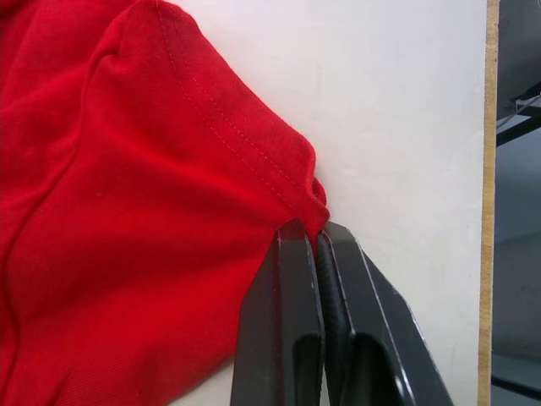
### Determine the distance from the point at <307, 55> to the hem at <309, 198>. Roughly is fine.
64 mm

### The hem at <309, 198> is how far from the camera? Roughly is fine.
97 mm

### What distance separates the point at <430, 112> from the camera? Roughly is fine.
113 mm

### Taking depth into account, what's the distance between the point at <177, 234> and the point at <36, 316>? Roughly is fine.
50 mm

### Give the depth of the point at <177, 234> relative to the camera. Roughly is fine.
103 mm

### What's the camera depth reading for the point at <36, 316>? Roughly is fine.
101 mm

### Please report the distance between the lens and the point at <307, 55>. Roughly is fine.
128 mm

